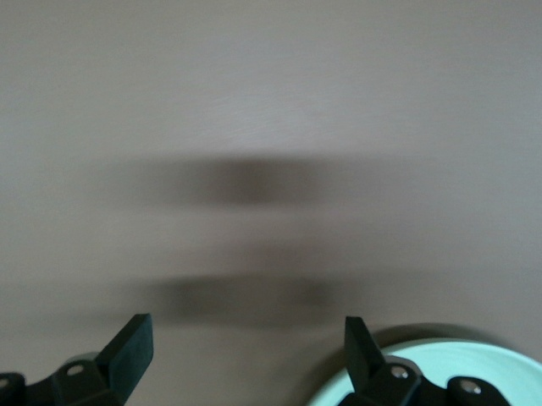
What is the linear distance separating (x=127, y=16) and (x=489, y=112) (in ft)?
0.72

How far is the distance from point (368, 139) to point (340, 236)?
0.06m

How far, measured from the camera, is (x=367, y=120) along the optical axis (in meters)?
0.20

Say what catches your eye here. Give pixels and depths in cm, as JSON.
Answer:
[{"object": "green plate", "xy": [440, 373], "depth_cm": 21.5}]

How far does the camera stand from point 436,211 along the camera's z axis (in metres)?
0.20

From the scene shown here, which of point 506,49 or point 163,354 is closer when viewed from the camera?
point 506,49

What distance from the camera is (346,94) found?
0.19 metres

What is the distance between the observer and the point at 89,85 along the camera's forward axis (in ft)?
0.62

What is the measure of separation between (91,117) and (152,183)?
0.172 feet

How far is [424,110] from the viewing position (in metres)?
0.19

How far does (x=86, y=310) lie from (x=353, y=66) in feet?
0.74

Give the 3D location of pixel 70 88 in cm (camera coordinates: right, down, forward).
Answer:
(-11.9, -6.8, 19.1)

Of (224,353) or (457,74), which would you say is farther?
(224,353)

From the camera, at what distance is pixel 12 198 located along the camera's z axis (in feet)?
0.66

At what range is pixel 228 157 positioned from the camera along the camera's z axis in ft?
0.65

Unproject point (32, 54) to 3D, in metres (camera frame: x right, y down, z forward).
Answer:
(-0.139, -0.087, 0.188)

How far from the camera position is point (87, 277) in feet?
0.69

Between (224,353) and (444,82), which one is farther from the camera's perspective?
(224,353)
